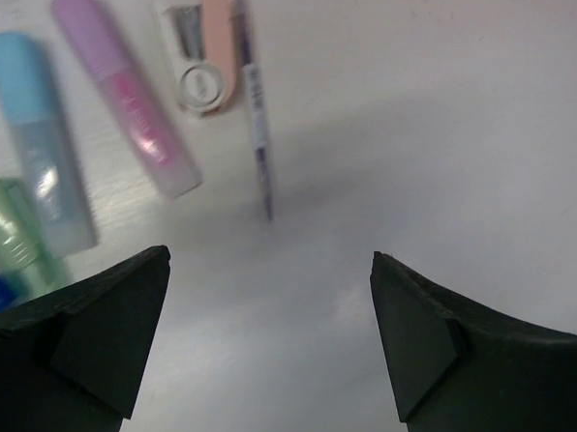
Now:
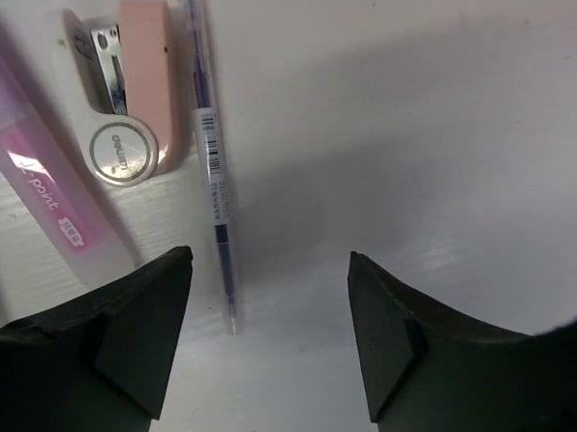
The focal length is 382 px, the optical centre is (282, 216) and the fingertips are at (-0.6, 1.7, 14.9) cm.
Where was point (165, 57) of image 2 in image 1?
[229, 24]
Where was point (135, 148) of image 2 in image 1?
[210, 84]
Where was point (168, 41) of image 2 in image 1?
[231, 15]
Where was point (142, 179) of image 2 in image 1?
[215, 106]
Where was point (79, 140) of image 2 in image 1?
[174, 77]
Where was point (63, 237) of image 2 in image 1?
[149, 154]
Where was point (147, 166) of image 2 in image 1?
[218, 97]
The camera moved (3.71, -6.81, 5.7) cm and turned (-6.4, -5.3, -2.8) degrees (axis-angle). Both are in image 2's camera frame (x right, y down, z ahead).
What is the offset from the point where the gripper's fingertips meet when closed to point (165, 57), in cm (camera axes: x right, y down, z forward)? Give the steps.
Match in image 1: (229, 24)
Lens distortion: small
Corrected for the turn = (229, 24) rotated by (6.4, 5.3, 2.8) degrees = (273, -33)
Parallax in x = 273 − 165 = 108 px
Pixels from centre = 273 − 282 = -9 px
Depth = (focal length × move right − pixels from centre × move ahead) / parallax = (382 × 3.71 − (-9) × 5.7) / 108 = (1417.22 − (-51.3)) / 108 = 1468.52 / 108 = 13.6 cm
Right of the camera = (x − centre x) × depth / focal length = (165 − 282) × 13.6 / 382 = -4.2 cm
Down from the camera = (y − centre y) × depth / focal length = (57 − 216) × 13.6 / 382 = -5.7 cm
From the fingertips = (right, down, depth) − fingertips = (-4.2, -5.7, 13.6) − (-0.6, 1.7, 14.9) = (-3.6, -7.4, -1.3) cm
Would the fingertips close on that exact spot? no
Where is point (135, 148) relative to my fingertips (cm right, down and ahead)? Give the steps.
Match in image 1: (210, 84)
Lens distortion: small
Corrected for the turn = (210, 84) rotated by (6.4, 5.3, 2.8) degrees = (251, 33)
Parallax in x = 251 − 135 = 116 px
Pixels from centre = 251 − 282 = -31 px
Depth = (focal length × move right − pixels from centre × move ahead) / parallax = (382 × 3.71 − (-31) × 5.7) / 116 = (1417.22 − (-176.7)) / 116 = 1593.92 / 116 = 13.7 cm
Right of the camera = (x − centre x) × depth / focal length = (135 − 282) × 13.7 / 382 = -5.3 cm
Down from the camera = (y − centre y) × depth / focal length = (148 − 216) × 13.7 / 382 = -2.4 cm
From the fingertips = (right, down, depth) − fingertips = (-5.3, -2.4, 13.7) − (-0.6, 1.7, 14.9) = (-4.7, -4.1, -1.2) cm
Would the fingertips close on that exact spot? no
